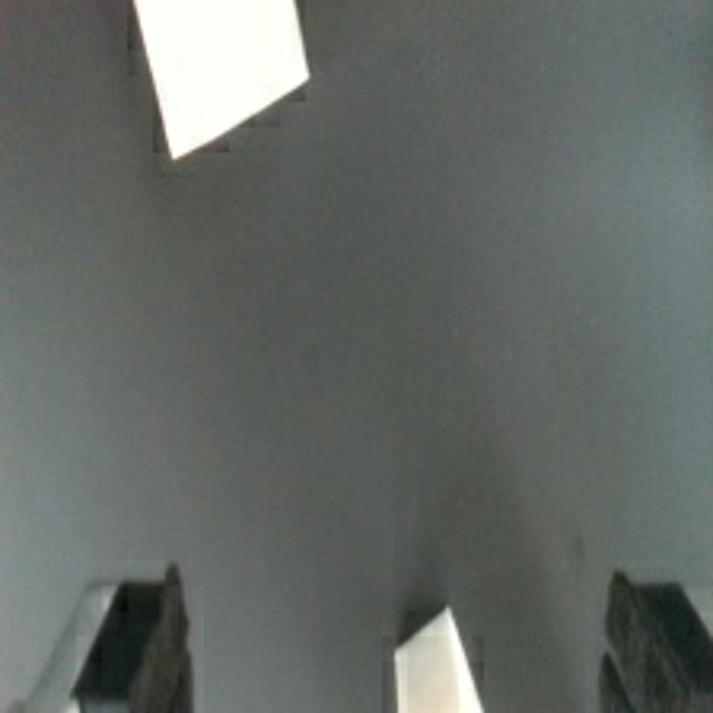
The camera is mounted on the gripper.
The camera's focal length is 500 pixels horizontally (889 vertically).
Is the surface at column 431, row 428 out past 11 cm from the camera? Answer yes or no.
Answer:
yes
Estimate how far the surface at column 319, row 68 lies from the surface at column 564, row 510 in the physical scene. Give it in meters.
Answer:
Estimated: 0.110 m.
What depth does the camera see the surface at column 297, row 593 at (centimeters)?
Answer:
17.1 cm from the camera.
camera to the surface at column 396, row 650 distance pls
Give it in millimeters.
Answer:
It's 174 mm away.
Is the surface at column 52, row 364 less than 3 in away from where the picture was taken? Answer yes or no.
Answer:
no
